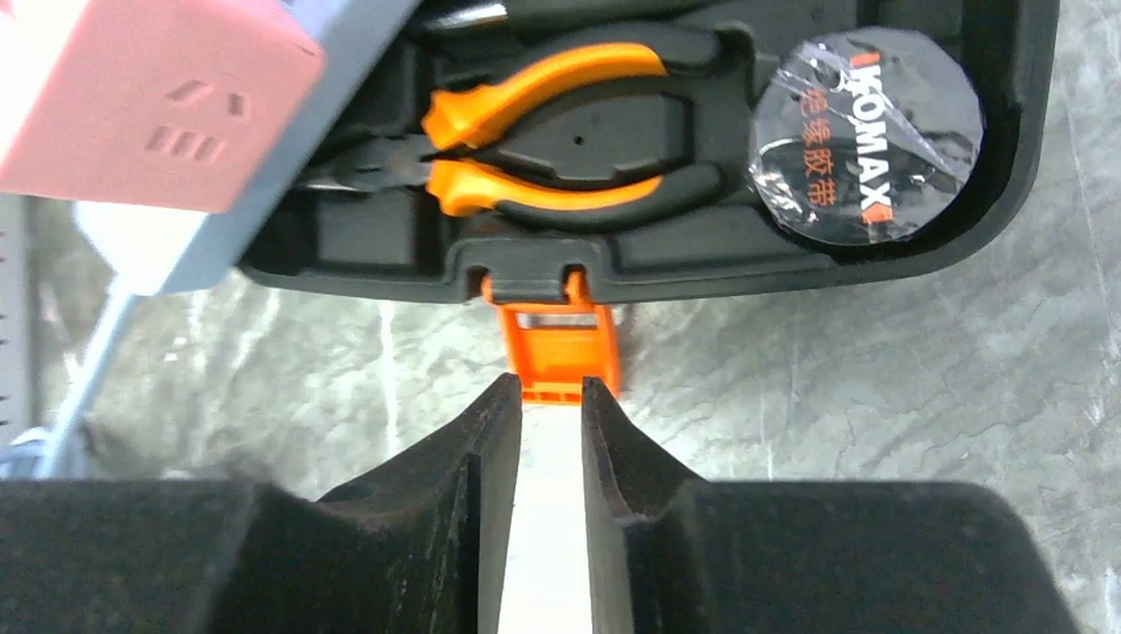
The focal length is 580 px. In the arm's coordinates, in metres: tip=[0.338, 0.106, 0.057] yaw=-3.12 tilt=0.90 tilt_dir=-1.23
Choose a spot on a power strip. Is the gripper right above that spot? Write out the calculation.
Power strip: at (17, 370)
Spot straight below the gripper: (609, 364)
Gap right in the picture ≈ -0.320 m
Gap up in the picture ≈ -0.015 m
Picture right, in the arm's axes = (cos(yaw), sin(yaw)) = (cos(-3.12), sin(-3.12)) = (-1.000, -0.022)
Picture up, in the arm's axes = (-sin(yaw), cos(yaw)) = (0.022, -1.000)
Move = gap right · picture right + gap up · picture up = -0.320 · (-1.000, -0.022) + (-0.015) · (0.022, -1.000) = (0.320, 0.022) m
Target = tip + move = (0.338, 0.106) + (0.320, 0.022) = (0.658, 0.128) m
Length of the move = √(0.320² + 0.022²) = 0.321 m
Lined up (within 0.02 m)? 0.321 ≥ 0.02, so no
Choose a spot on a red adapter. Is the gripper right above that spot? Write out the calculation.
Red adapter: at (157, 86)
Spot straight below the gripper: (609, 364)
Gap right in the picture ≈ -0.072 m
Gap up in the picture ≈ 0.070 m
Picture right, in the arm's axes = (cos(yaw), sin(yaw)) = (cos(-3.12), sin(-3.12)) = (-1.000, -0.022)
Picture up, in the arm's axes = (-sin(yaw), cos(yaw)) = (0.022, -1.000)
Move = gap right · picture right + gap up · picture up = -0.072 · (-1.000, -0.022) + 0.070 · (0.022, -1.000) = (0.074, -0.068) m
Target = tip + move = (0.338, 0.106) + (0.074, -0.068) = (0.412, 0.038) m
Length of the move = √(0.074² + (-0.068)²) = 0.100 m
Lined up (within 0.02 m)? 0.100 ≥ 0.02, so no
